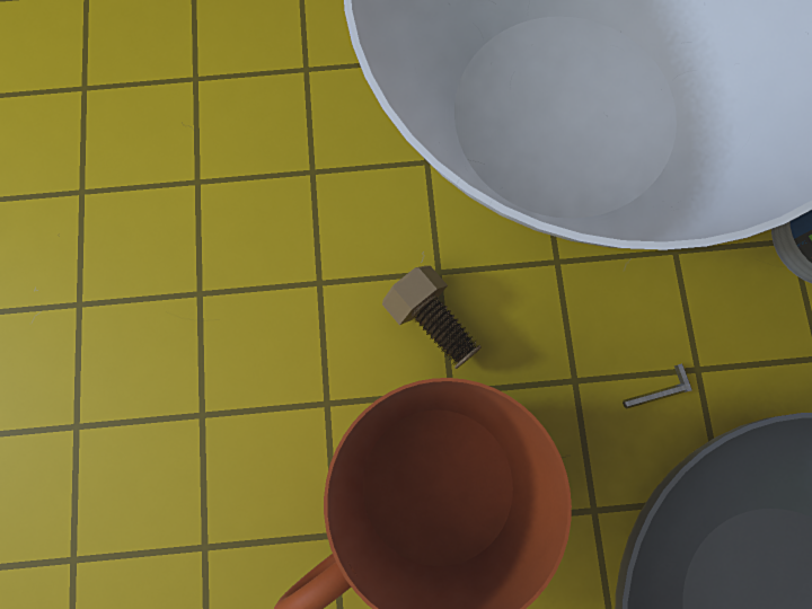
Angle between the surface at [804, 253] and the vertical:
1 deg
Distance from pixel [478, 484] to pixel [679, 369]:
4.2 inches
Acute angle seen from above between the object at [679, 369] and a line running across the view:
15 deg
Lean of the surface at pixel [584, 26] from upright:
90 deg
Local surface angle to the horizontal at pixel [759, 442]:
47 deg
